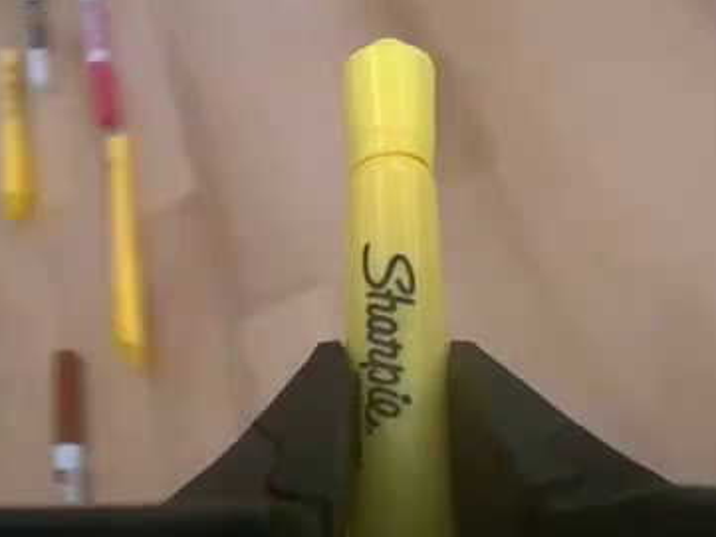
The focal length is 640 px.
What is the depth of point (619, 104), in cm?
27.7
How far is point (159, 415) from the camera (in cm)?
29.0
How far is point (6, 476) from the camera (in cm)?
30.4
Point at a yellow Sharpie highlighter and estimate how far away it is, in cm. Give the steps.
Location: (391, 331)
Endpoints: (346, 327), (444, 326)
Size in the image = √((444 - 346)² + (327 - 326)²) = 98 px
Actual size ≈ 1.5 cm
Depth = focal length × actual size / size in the image = 640 × 1.5 / 98 = 9.8 cm
